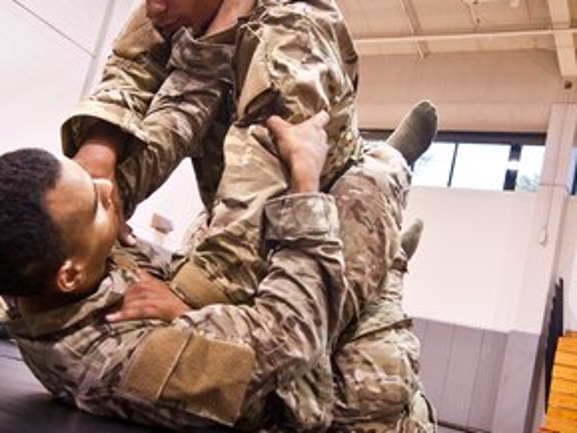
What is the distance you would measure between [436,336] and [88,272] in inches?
375

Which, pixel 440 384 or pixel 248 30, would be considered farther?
pixel 440 384

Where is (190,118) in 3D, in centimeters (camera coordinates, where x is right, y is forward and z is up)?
(-23, 166, 23)

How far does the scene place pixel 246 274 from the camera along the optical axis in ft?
4.45

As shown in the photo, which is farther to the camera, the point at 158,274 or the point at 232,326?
the point at 158,274

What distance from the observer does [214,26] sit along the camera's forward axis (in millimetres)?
1633

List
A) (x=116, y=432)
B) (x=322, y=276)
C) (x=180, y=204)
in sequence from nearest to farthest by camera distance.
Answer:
1. (x=116, y=432)
2. (x=322, y=276)
3. (x=180, y=204)

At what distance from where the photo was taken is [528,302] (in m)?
9.96

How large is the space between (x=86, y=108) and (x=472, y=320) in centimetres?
931

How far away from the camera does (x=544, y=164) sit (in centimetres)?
1033

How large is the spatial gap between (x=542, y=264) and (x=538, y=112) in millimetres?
2057

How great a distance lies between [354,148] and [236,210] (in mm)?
483

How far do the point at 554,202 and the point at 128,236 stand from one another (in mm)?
9546

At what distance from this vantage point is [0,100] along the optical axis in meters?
6.31

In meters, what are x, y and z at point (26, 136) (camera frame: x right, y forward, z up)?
(-2.50, 6.67, 0.77)

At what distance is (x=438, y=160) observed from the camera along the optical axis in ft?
37.0

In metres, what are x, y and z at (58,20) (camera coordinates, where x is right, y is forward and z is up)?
(-2.23, 6.78, 1.91)

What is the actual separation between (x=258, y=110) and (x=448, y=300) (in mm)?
9350

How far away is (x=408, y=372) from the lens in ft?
5.59

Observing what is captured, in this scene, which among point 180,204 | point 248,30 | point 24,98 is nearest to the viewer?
point 248,30

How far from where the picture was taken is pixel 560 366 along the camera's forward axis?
969cm

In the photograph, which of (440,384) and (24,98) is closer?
(24,98)

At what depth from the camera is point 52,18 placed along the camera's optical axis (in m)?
6.70
